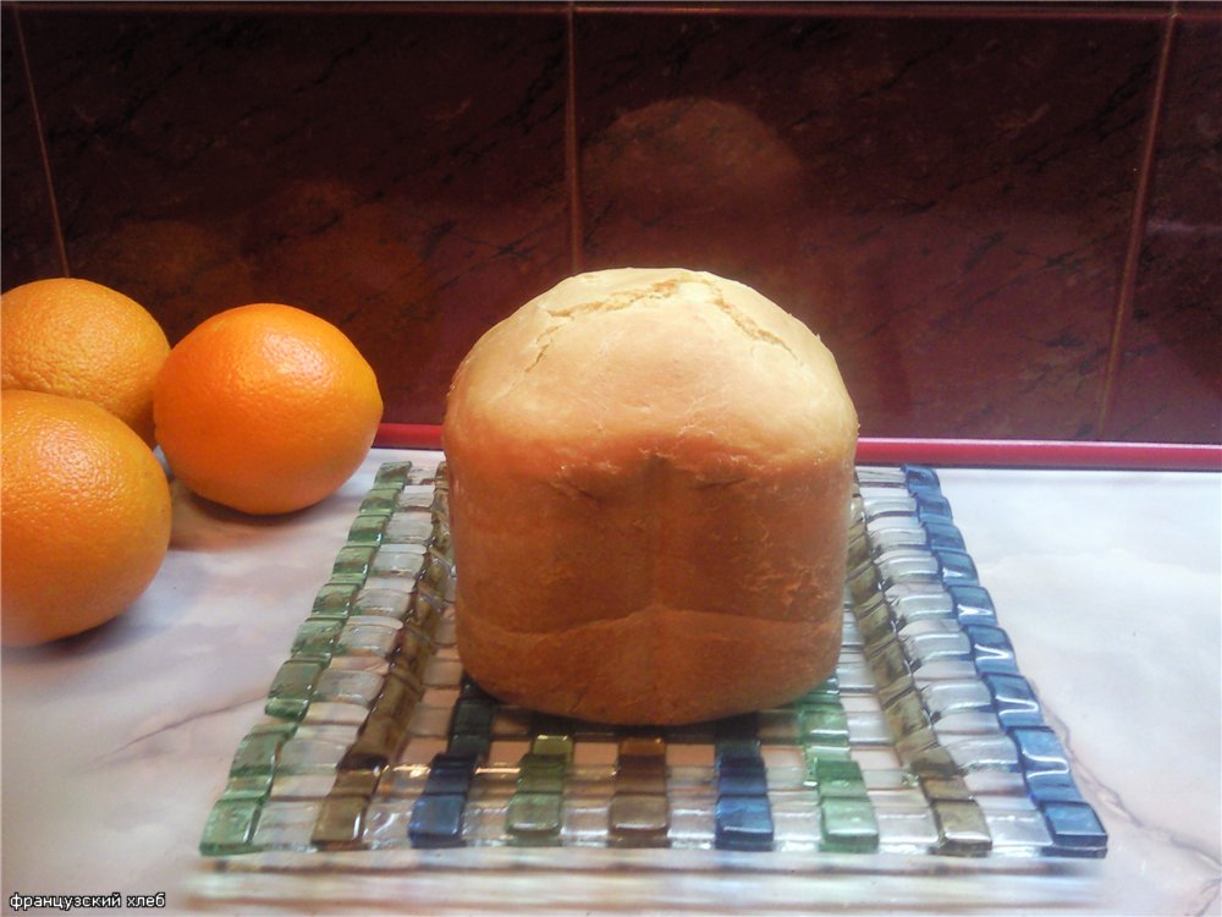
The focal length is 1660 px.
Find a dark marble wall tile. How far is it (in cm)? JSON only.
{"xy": [885, 195], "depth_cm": 69.8}
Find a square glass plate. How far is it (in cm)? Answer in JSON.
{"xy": [677, 786], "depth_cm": 51.8}
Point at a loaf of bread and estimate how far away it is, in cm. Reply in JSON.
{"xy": [648, 499], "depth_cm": 52.8}
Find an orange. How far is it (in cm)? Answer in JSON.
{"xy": [265, 408], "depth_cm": 64.5}
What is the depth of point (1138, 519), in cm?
67.9
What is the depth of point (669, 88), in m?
0.685
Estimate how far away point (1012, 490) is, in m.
0.704
